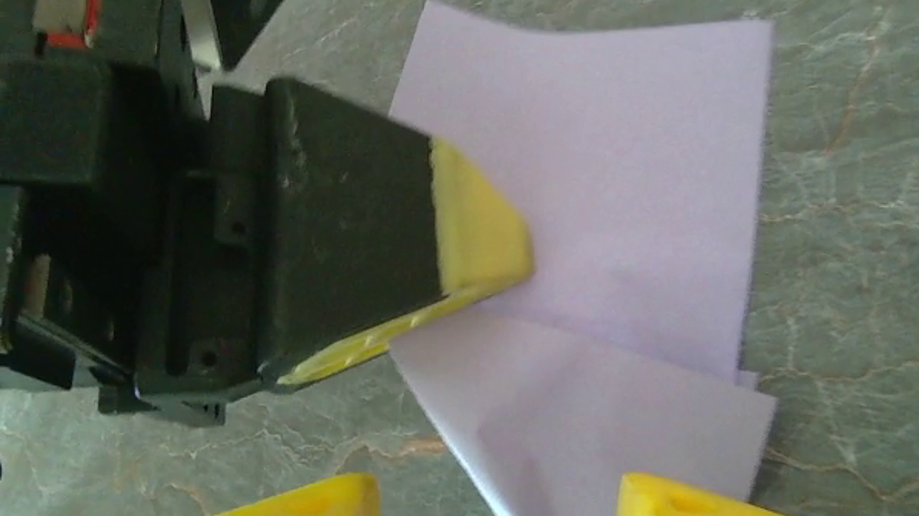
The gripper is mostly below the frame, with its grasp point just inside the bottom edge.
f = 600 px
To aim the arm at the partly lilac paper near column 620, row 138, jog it 37 millimetres to the right and 30 millimetres up.
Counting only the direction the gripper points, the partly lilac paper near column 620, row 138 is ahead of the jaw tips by 116 millimetres.
